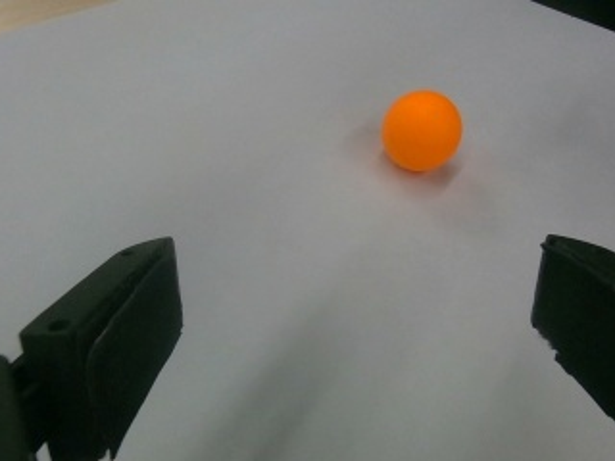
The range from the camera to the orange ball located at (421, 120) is 0.196 m.
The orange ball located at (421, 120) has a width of 0.037 m.
